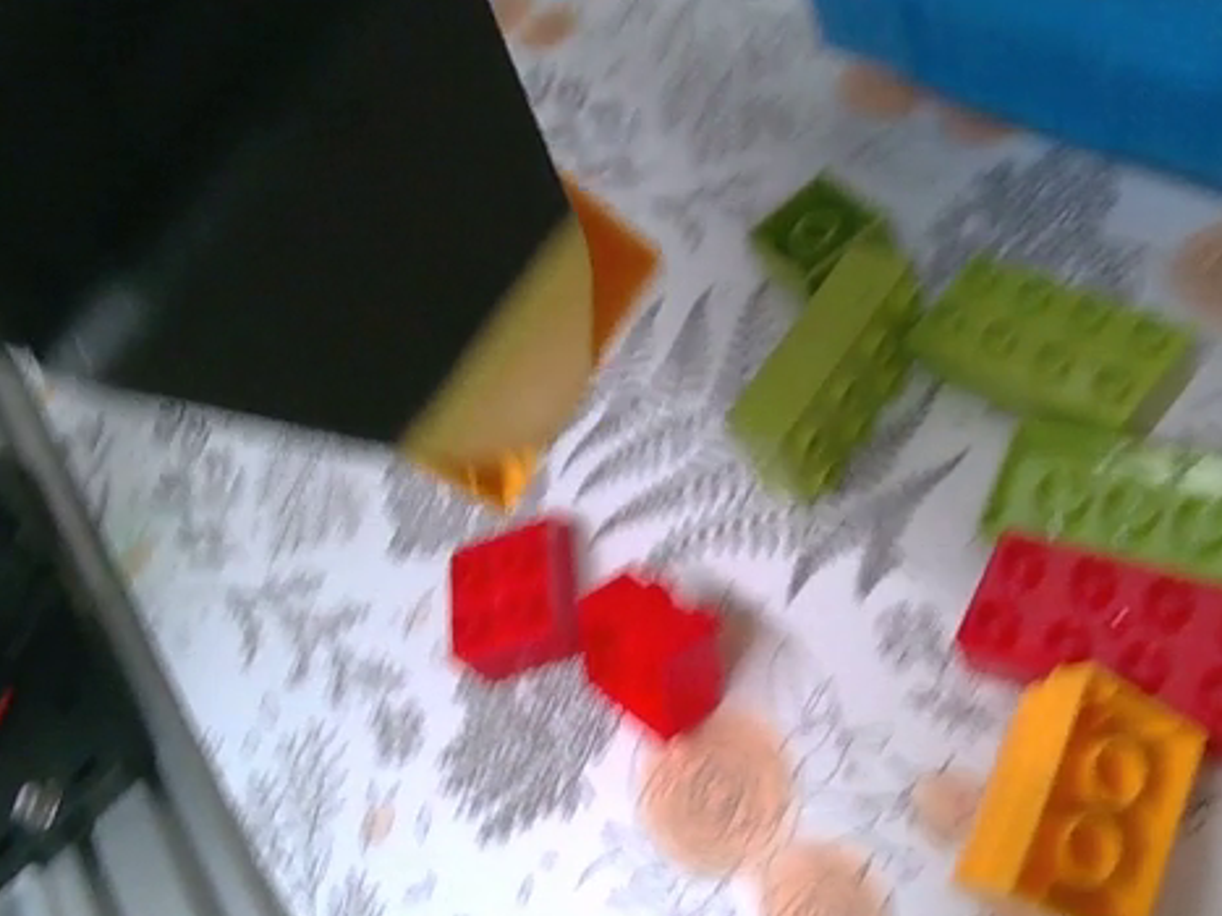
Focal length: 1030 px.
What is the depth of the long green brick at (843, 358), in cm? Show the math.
Physical size ≈ 6.7 cm
Edge pixels: (763, 477), (907, 265)
Size in the image = √((907 - 763)² + (477 - 265)²) = 256 px
Depth = focal length · physical size / size in the image = 1030 · 6.7 / 256 = 27.0 cm
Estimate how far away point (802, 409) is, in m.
0.26
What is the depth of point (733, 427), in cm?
26.5
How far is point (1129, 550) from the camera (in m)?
0.23
